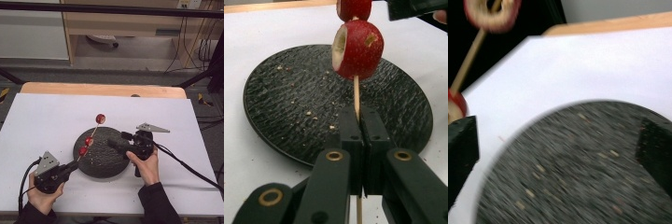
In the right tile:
Please tell me whether pixel (479, 69) or pixel (562, 145) is farther from the camera.
Pixel (479, 69).
Please tell me whether pixel (587, 129) or pixel (473, 32) is farther from the camera.
Pixel (473, 32).
Please tell me whether pixel (539, 69) or pixel (495, 172) is farther from the camera.
Pixel (539, 69).
What depth does the camera see pixel (619, 44) at, in inches? Roughly is fine. Say it as you would aloud.
Fourteen inches.
What's the 3D distance pixel (619, 44) to pixel (539, 69), in inches? Roughly is fine. Say it as you would aloud.
Six inches.
So how far is pixel (479, 69) from pixel (562, 145), in inches? Roughly is fine. Say it as you would aloud.
Forty-eight inches.
